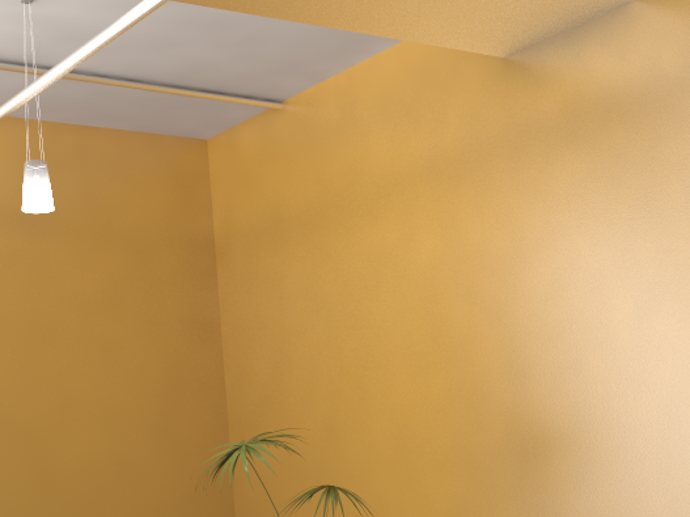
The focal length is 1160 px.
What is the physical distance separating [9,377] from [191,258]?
185 centimetres

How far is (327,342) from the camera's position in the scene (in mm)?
8415

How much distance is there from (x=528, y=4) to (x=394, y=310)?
2407 mm

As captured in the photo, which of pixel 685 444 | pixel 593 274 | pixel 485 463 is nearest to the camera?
pixel 685 444

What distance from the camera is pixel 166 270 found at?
9328 mm

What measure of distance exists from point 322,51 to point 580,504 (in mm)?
3470

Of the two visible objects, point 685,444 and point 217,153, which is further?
point 217,153

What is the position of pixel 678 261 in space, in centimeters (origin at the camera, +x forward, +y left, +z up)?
(610, -175, -2)

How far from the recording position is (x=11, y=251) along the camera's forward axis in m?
8.53

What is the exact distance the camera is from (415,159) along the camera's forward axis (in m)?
7.74

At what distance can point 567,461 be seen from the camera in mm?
6623

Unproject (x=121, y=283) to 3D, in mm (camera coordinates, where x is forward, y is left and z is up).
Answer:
(9042, 1747, -195)

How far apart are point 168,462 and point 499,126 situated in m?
3.82

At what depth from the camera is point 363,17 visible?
20.4 feet

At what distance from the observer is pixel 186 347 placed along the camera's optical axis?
30.5 feet

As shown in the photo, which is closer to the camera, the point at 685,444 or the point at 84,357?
the point at 685,444

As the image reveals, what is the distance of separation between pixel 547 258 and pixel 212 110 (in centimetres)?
334

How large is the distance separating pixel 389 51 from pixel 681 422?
3.32 metres

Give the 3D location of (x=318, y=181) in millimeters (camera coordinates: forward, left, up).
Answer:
(8565, 193, 566)

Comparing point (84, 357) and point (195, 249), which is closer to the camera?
point (84, 357)

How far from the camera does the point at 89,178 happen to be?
9045 mm

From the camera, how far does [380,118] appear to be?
804 centimetres

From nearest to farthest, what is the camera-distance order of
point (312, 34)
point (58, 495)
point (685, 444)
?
point (685, 444) < point (312, 34) < point (58, 495)
